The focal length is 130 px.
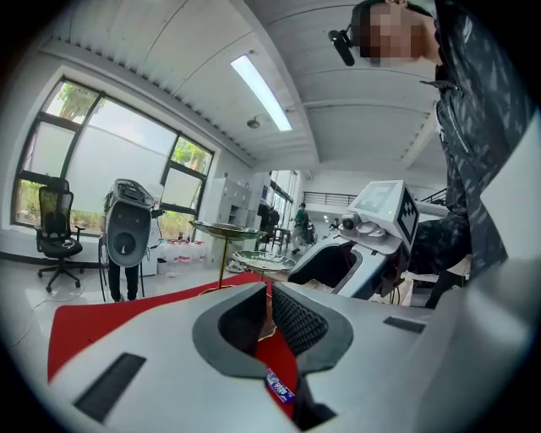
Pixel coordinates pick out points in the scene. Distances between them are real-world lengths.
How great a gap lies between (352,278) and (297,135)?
2802mm

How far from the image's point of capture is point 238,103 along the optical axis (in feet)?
5.414

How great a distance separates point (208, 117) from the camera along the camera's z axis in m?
1.999

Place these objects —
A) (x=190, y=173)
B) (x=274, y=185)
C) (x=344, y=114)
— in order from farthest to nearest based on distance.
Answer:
(x=274, y=185), (x=190, y=173), (x=344, y=114)

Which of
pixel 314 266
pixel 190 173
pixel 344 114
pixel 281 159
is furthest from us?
pixel 281 159

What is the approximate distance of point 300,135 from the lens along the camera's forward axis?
2252mm

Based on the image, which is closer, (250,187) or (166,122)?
(166,122)

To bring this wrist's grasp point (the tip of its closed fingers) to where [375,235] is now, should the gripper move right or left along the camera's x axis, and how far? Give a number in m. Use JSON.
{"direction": "right", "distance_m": 0.122}

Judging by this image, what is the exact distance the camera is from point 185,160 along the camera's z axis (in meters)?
2.308

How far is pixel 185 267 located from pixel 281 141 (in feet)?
10.574

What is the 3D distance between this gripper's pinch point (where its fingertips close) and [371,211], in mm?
142

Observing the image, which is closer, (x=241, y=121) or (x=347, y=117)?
(x=347, y=117)

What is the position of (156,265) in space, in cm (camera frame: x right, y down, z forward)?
(-171.0, 71.3, 150.8)

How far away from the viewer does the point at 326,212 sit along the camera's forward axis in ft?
15.148

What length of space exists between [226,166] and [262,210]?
1636 millimetres

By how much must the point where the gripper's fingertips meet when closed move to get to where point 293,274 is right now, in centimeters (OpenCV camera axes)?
(3.1, 3.7, 8.3)

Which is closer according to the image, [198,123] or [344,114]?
[344,114]

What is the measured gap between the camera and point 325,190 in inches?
182.67

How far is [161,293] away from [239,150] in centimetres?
333.6

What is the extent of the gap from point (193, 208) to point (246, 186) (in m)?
1.366

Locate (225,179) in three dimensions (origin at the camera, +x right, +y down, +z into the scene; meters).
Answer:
(-0.892, -0.778, 2.447)

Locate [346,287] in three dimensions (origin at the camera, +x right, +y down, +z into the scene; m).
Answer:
(0.079, 0.072, 0.111)

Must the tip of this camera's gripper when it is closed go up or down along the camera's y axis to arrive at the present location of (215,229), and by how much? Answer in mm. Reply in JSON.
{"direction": "up", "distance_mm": 33}

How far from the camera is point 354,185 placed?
4116mm

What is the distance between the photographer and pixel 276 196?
4.500m

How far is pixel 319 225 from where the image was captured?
4779 mm

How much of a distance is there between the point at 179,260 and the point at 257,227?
195.9 cm
